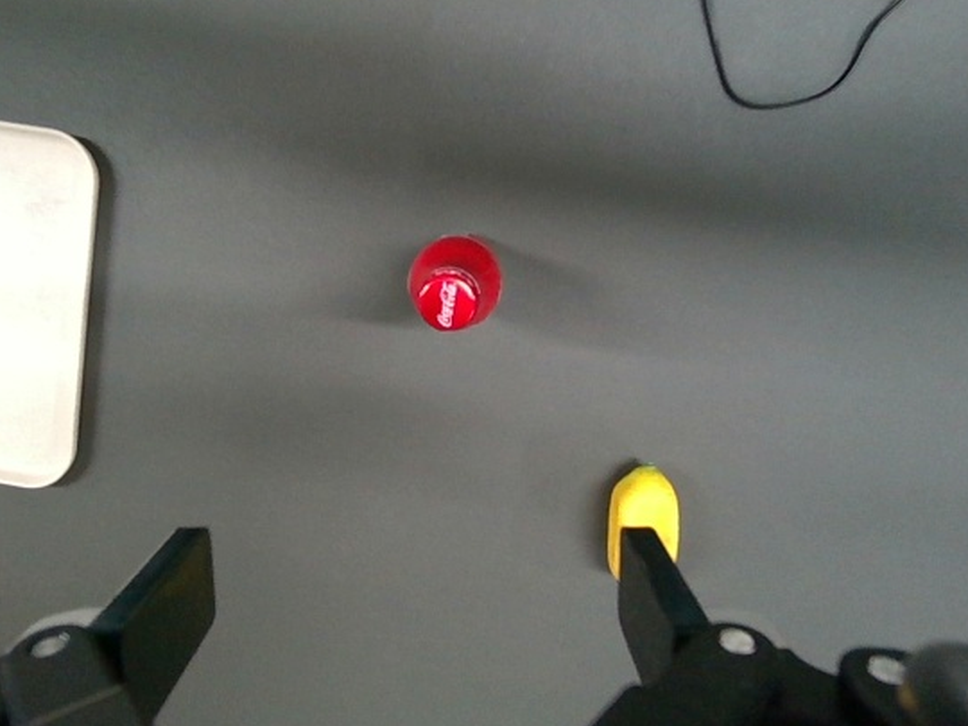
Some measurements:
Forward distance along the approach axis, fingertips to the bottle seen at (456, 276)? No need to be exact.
17 cm
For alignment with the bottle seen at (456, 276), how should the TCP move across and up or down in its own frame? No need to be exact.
Right: 1 cm, up: 4 cm
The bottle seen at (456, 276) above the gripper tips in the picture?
Yes
